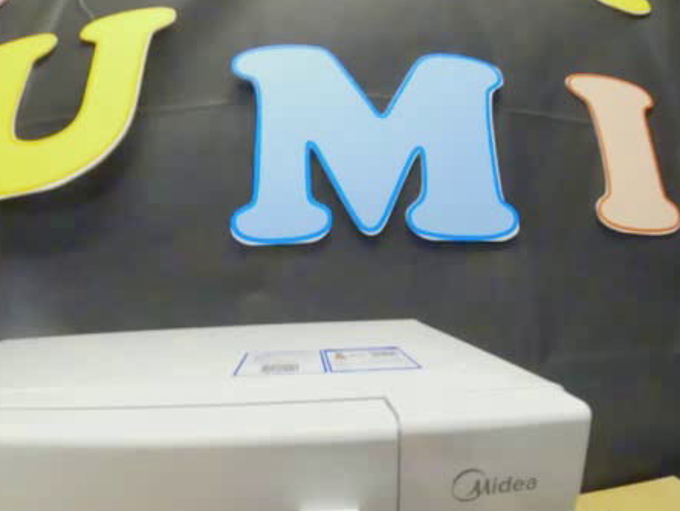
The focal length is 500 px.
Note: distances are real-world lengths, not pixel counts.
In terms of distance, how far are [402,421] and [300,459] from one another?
3.9 cm

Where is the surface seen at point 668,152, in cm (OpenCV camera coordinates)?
(53.1, -23.4, 66.8)

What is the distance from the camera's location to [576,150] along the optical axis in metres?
0.650

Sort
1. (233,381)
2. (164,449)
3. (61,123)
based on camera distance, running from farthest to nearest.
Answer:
1. (61,123)
2. (233,381)
3. (164,449)

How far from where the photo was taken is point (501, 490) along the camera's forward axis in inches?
6.09

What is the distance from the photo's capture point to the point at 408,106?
631mm

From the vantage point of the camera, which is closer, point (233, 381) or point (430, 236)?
point (233, 381)

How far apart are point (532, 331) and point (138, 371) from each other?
51.1 centimetres

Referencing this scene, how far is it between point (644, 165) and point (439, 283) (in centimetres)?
41.7

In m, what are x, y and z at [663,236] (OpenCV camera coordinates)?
(0.487, -0.065, 0.633)

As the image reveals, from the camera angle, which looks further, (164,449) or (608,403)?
(608,403)

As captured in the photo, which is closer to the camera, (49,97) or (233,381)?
(233,381)

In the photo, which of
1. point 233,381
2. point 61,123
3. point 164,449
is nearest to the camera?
point 164,449

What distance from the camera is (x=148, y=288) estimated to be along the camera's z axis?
551 mm

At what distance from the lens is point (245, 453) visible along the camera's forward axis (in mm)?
148

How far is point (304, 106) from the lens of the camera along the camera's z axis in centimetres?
61.3

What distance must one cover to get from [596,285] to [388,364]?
0.502 m

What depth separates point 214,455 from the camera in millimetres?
147

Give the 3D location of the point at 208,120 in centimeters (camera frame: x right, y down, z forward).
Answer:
(-16.3, -20.4, 59.3)

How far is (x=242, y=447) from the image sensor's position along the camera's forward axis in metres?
0.148

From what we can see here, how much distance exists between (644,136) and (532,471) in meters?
0.737

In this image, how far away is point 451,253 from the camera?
1.985 ft

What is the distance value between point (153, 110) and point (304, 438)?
1.869 ft
